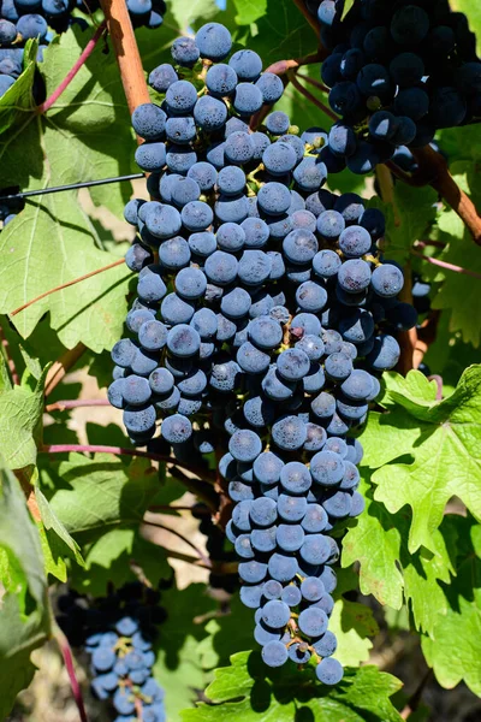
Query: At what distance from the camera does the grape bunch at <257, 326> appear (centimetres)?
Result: 37
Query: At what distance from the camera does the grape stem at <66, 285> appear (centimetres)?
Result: 46
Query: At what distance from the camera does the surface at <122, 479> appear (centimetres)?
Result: 50
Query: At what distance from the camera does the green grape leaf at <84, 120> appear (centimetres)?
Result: 46
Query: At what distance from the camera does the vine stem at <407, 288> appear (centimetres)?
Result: 48
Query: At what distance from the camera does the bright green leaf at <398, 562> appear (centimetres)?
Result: 42
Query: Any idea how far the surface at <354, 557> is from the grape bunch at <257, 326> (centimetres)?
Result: 10
